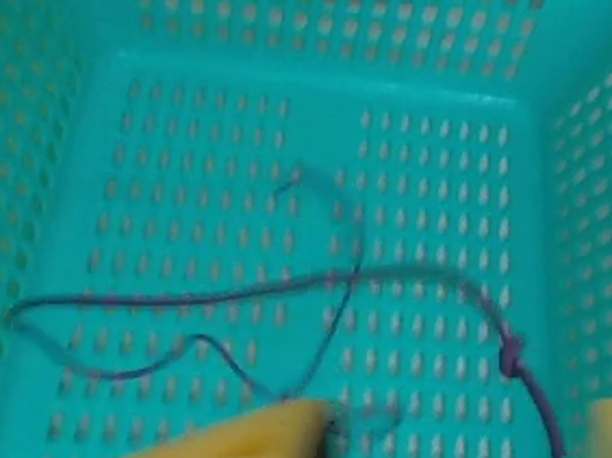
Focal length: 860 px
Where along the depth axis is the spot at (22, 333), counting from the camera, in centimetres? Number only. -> 32.6
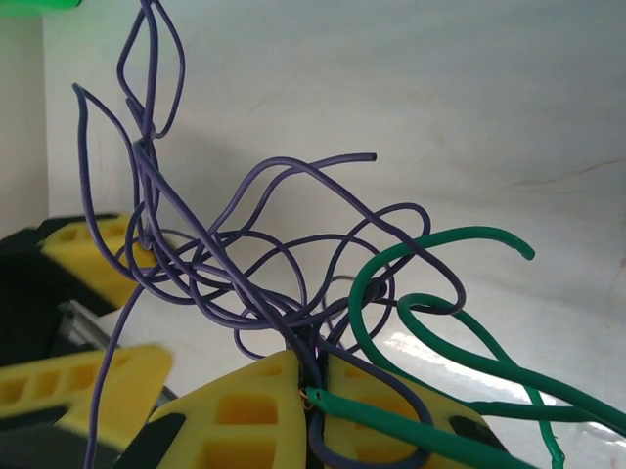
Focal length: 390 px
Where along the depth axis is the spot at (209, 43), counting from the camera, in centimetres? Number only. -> 27.5
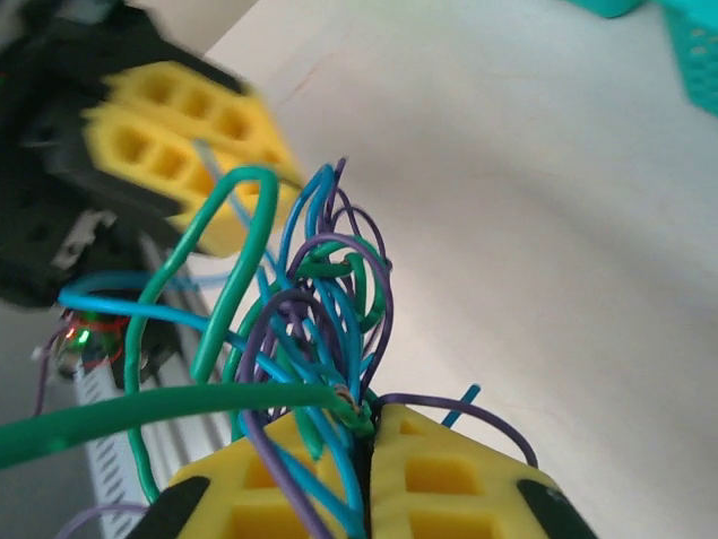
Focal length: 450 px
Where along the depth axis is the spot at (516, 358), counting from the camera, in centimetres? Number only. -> 25.1
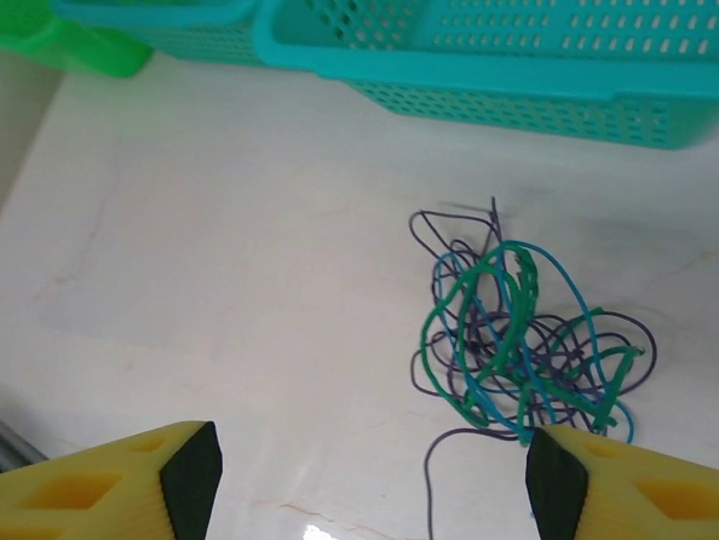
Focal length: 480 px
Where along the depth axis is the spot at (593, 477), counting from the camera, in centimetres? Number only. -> 6.9
